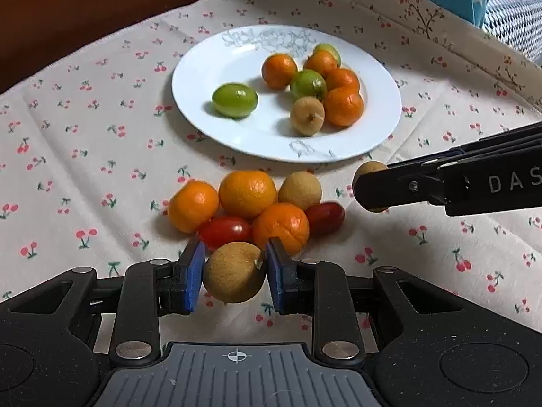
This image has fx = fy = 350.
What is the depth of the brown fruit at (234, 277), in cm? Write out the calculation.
True size ~ 2.5 cm
Edges: (234, 241), (234, 303)
Size in pixels = 303 - 241 = 62 px
Distance from the camera = focal length * true size / size in pixels = 350 * 2.5 / 62 = 14.1 cm
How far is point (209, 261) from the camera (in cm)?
13.8
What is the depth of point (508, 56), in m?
0.281
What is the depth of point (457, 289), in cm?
18.0
